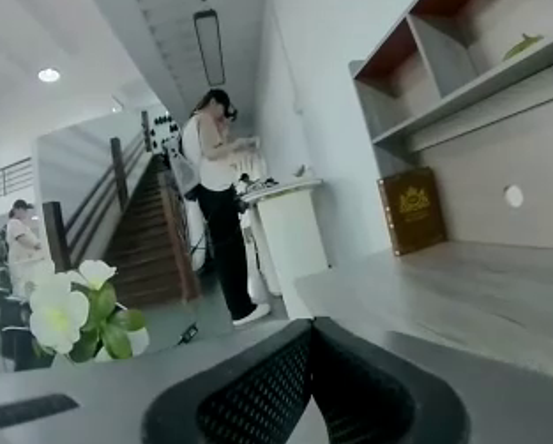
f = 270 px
Question: Estimate the real-world distance between the flowers at [82, 312] and point [325, 94]. (in mm) Number only.
Answer: 1397

Question: Estimate the real-world distance between point [207, 50] and point [205, 62]. (in mm) Number only.
Answer: 204

Question: Estimate the real-world distance between point [276, 34] and point [409, 82]. (in mm) Number only.
Answer: 1777

Question: Estimate the real-world distance between point [511, 285] and point [396, 313]. (in mm) Number only.
Answer: 194

Question: Which of the flowers at [82, 312] and point [325, 94] is at the front, depth-wise?
Answer: flowers at [82, 312]

Question: Determine whether point [205, 62] or point [409, 82] is closer to the camera.
Answer: point [409, 82]

